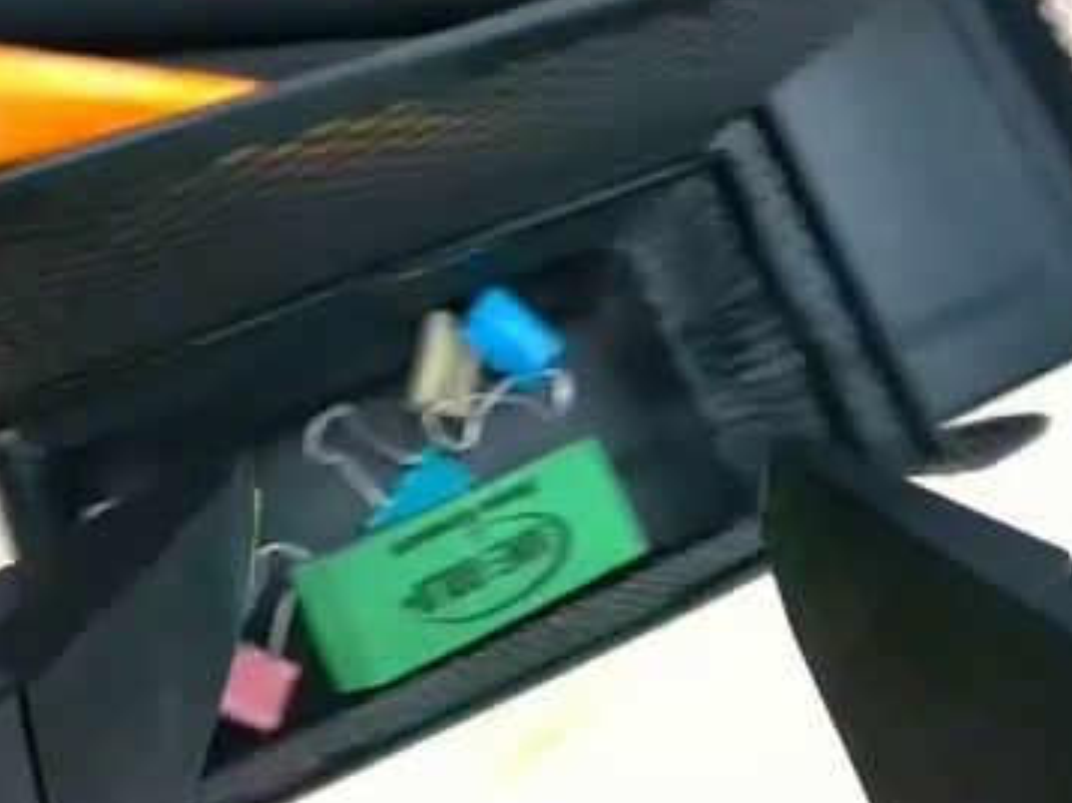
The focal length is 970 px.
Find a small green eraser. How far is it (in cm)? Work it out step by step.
Pixel: (468, 555)
Edge pixels: (309, 638), (627, 498)
Apparent span = √((627 − 309)² + (638 − 498)²) = 347 px
True span ≈ 5.1 cm
Distance = focal length × true span ÷ apparent span = 970 × 5.1 ÷ 347 = 14.3 cm
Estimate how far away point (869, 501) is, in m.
0.09
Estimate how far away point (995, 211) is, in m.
0.19
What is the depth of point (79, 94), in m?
0.06
